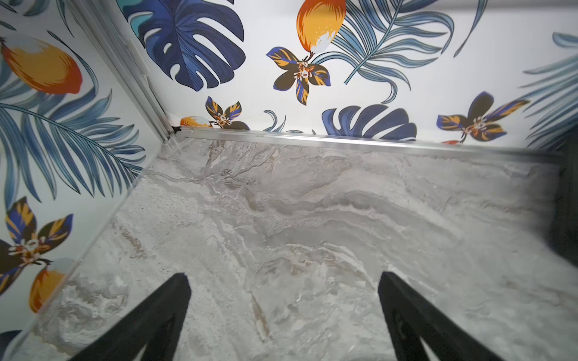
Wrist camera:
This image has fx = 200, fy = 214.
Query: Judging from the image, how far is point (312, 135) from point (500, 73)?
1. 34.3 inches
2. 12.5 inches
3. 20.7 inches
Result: 2.
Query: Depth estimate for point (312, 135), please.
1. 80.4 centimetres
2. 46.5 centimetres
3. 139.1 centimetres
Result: 2.
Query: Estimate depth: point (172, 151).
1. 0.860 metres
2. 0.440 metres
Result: 2.
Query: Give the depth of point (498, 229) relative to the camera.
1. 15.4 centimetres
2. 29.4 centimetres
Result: 2.
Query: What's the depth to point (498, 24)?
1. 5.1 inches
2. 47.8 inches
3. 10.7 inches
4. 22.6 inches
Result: 3.
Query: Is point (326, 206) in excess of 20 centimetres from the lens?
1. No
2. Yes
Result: 2.
